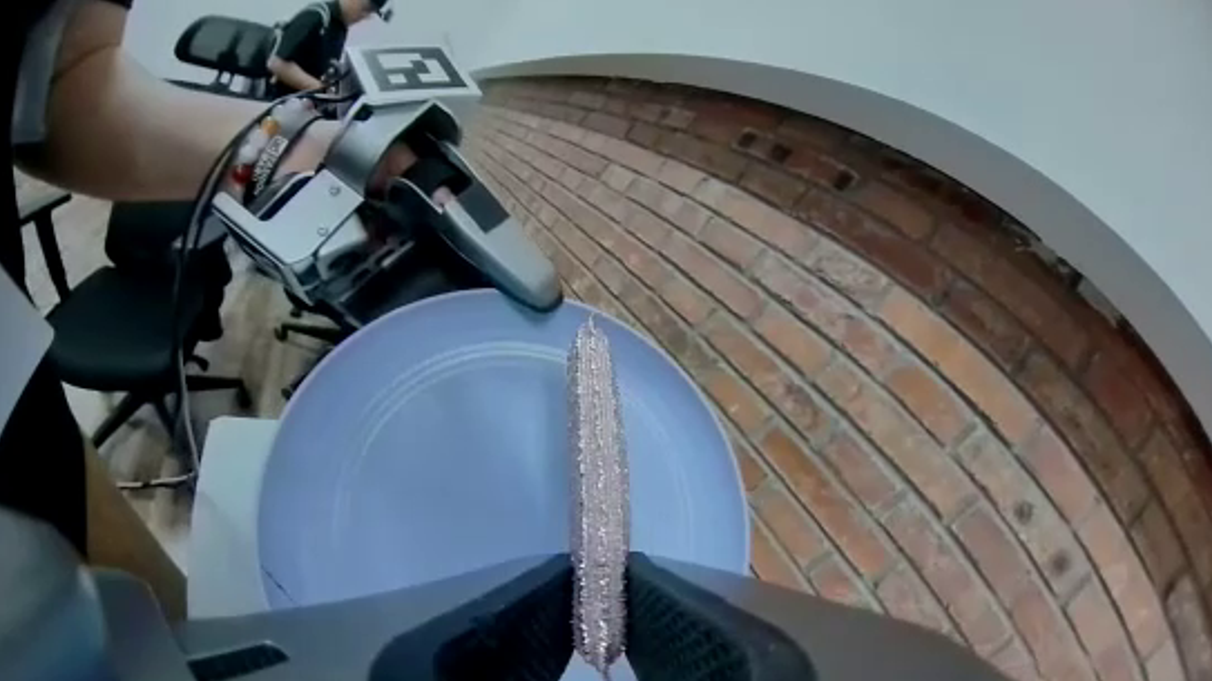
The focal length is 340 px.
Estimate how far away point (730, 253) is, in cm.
49.5
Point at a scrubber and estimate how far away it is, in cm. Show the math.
Location: (597, 485)
Edges: (571, 510), (627, 509)
Apparent size = √((627 - 571)² + (510 - 509)²) = 56 px
Physical size ≈ 1.8 cm
Depth = focal length · physical size / apparent size = 340 · 1.8 / 56 = 10.9 cm
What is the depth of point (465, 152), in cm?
159.6
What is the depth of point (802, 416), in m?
0.40
